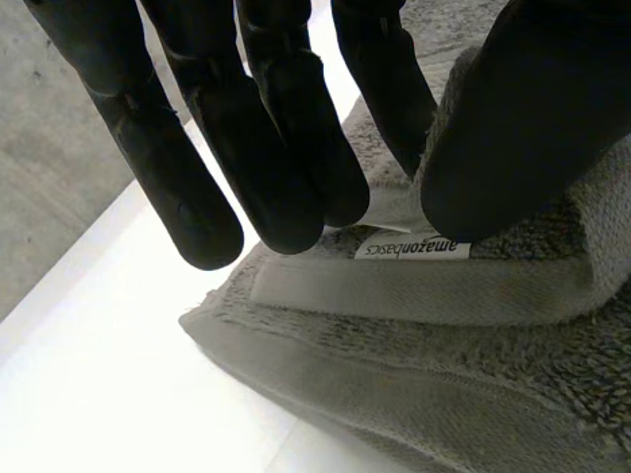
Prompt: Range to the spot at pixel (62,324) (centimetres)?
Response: About 42.4 centimetres from the camera.

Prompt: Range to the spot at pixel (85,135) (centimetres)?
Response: About 64.7 centimetres from the camera.

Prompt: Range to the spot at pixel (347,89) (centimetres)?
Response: About 37.3 centimetres from the camera.

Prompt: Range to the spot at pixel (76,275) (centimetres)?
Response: About 51.0 centimetres from the camera.

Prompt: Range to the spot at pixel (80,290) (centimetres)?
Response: About 45.7 centimetres from the camera.

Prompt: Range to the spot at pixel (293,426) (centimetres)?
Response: About 17.4 centimetres from the camera.

